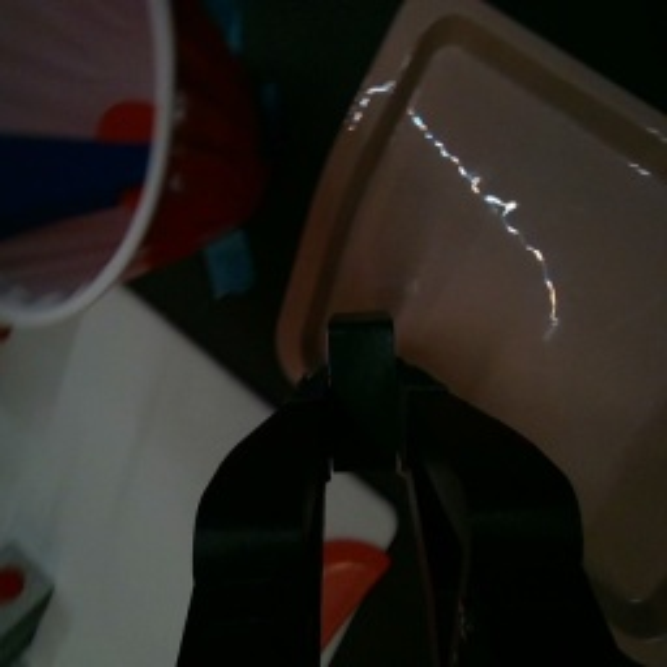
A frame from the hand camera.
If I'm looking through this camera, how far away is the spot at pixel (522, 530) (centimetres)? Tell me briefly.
The spot at pixel (522, 530) lies at roughly 7.1 cm from the camera.
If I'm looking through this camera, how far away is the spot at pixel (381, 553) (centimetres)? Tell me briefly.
The spot at pixel (381, 553) lies at roughly 20.1 cm from the camera.
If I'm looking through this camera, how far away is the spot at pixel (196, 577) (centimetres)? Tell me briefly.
The spot at pixel (196, 577) lies at roughly 7.0 cm from the camera.
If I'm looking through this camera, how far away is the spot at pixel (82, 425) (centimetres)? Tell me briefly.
The spot at pixel (82, 425) lies at roughly 23.0 cm from the camera.
